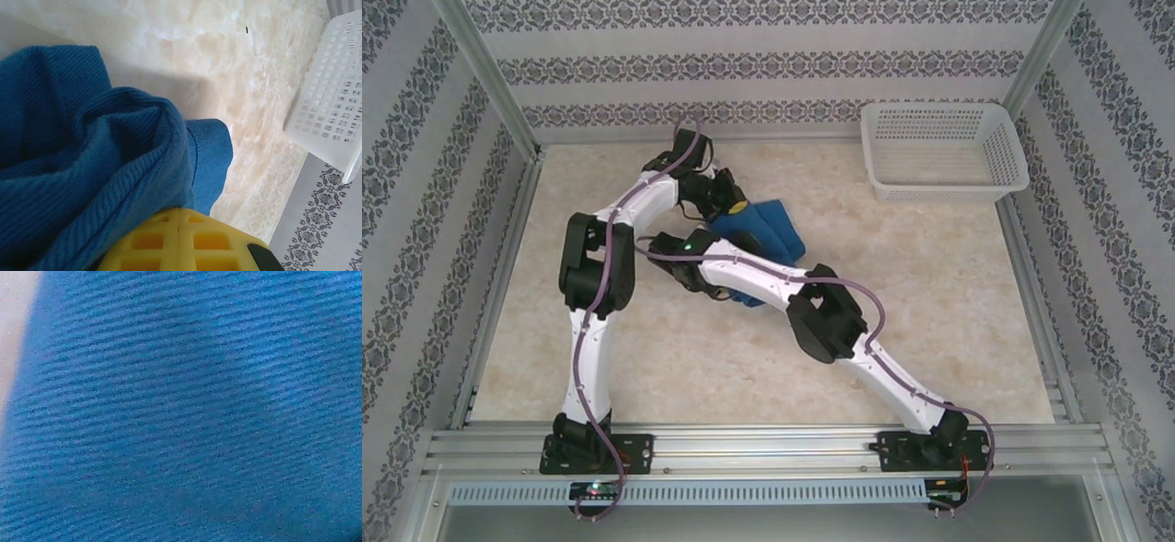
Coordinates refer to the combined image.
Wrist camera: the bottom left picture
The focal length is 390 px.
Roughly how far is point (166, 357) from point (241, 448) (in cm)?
2.6

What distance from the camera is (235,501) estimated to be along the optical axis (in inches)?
3.53

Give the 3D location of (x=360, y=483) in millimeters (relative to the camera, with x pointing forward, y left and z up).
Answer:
(93, -43, -19)

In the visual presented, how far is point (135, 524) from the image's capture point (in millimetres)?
88

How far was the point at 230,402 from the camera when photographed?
0.275ft

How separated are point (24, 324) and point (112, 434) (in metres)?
0.036

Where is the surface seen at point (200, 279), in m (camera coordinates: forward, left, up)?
(0.081, -0.004, 0.027)

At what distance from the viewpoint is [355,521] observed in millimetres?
96

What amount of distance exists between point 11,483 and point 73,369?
29mm

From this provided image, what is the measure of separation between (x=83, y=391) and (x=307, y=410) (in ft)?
0.161

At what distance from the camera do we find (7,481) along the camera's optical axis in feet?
0.281

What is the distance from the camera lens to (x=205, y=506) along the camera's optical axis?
89 mm

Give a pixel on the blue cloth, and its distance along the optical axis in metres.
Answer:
(244,374), 0.083 metres

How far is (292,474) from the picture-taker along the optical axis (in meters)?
0.089

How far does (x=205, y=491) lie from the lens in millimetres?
88
